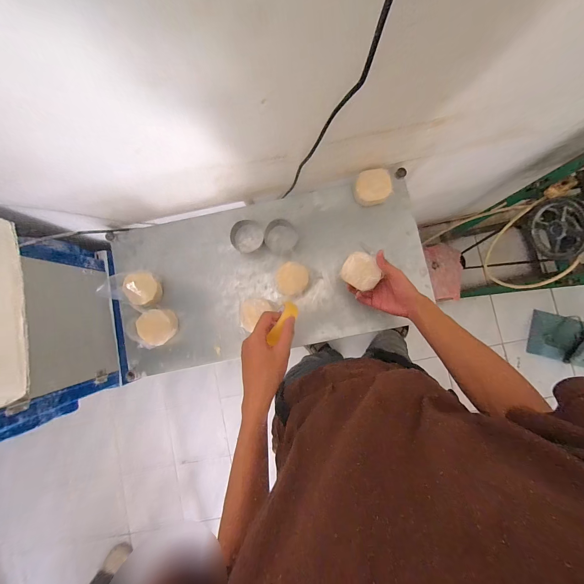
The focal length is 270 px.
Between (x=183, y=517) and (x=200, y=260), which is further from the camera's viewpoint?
(x=183, y=517)

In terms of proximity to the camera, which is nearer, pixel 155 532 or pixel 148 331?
pixel 148 331

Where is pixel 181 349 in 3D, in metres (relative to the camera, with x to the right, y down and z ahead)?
(-0.279, 0.147, 0.674)

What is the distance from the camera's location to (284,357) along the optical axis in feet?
1.358

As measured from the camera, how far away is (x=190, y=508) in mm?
1459

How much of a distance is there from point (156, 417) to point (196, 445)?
271 millimetres

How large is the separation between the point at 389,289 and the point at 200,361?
1.584 feet

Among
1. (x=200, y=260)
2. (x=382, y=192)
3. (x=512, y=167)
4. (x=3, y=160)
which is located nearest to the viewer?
(x=3, y=160)

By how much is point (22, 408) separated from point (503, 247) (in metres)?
1.839

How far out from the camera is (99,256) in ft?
2.548

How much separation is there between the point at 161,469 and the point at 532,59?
2.184 m

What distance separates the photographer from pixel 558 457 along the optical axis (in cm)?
23.1

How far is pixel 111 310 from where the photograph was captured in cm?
77.3

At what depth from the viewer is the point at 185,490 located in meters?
1.452

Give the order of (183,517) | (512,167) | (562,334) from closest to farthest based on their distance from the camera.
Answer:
(512,167) < (562,334) < (183,517)

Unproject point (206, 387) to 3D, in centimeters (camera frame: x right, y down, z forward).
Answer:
(-49.4, 54.9, 153.3)

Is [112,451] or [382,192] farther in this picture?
[112,451]

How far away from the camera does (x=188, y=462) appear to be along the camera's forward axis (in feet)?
4.789

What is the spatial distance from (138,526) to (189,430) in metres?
0.608

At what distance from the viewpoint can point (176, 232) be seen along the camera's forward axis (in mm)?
723

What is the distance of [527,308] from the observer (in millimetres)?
1356

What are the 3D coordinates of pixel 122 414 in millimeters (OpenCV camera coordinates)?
(-927, 671, 1459)

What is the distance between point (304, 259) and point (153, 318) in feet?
1.315
